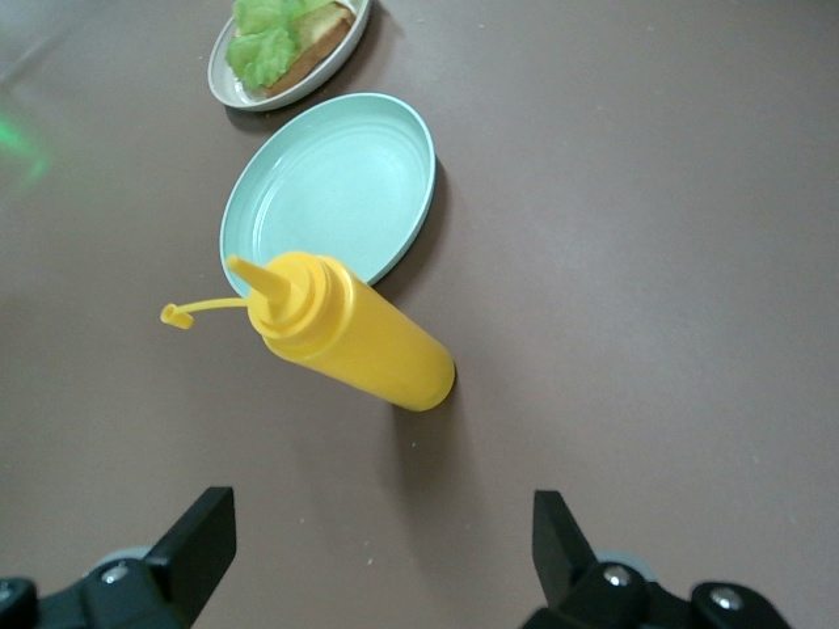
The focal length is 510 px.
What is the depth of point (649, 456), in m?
0.260
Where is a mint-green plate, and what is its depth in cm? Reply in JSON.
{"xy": [338, 186], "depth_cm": 42.2}
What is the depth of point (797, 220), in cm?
27.2
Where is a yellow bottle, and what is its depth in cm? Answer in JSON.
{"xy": [319, 317], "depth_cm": 19.1}
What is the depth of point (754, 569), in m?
0.226
